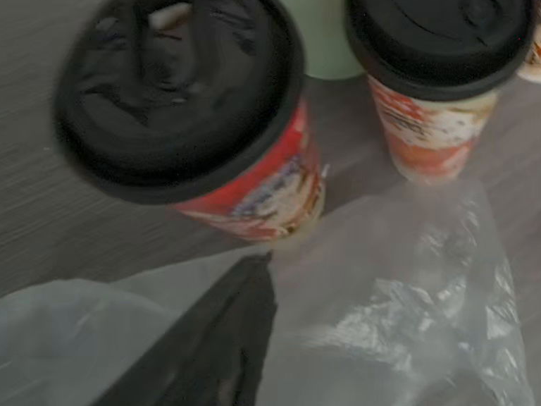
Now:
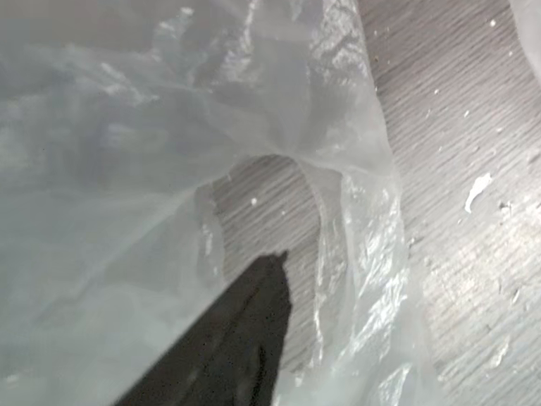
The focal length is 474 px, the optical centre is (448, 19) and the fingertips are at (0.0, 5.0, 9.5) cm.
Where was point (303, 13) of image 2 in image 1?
[483, 277]
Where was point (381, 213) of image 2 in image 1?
out of view
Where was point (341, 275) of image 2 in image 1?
out of view
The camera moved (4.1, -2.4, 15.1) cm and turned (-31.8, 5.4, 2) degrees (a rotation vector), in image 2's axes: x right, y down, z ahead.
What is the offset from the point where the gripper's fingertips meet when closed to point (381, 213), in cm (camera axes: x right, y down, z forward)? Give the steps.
Same point in image 1: out of view, so can't triangulate
Estimated depth ≈ 18.5 cm
Right of the camera ≈ -2.6 cm
Down from the camera ≈ 7.1 cm
From the fingertips = (right, down, depth) - fingertips = (-2.6, 7.1, 18.5) - (0.0, 5.0, 9.5) = (-2.6, 2.1, 9.0) cm
Would closing now pinch that exact spot? no
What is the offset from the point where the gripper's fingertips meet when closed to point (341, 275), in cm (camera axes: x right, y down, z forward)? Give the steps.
Same point in image 1: out of view, so can't triangulate
Estimated depth ≈ 18.2 cm
Right of the camera ≈ -4.1 cm
Down from the camera ≈ 9.2 cm
From the fingertips = (right, down, depth) - fingertips = (-4.1, 9.2, 18.2) - (0.0, 5.0, 9.5) = (-4.1, 4.2, 8.7) cm
Would closing now pinch that exact spot? no
